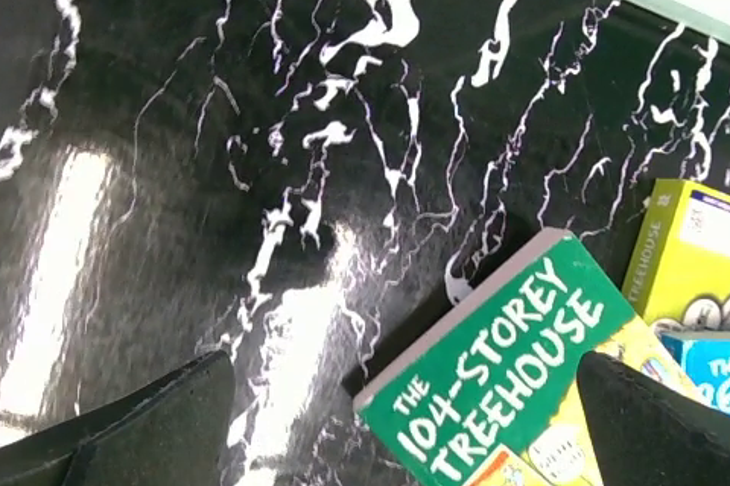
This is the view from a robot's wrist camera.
Q1. Where in the image do you see a green book, and how far from the camera (in centimetres)?
A1. <514, 412>, 27.6cm

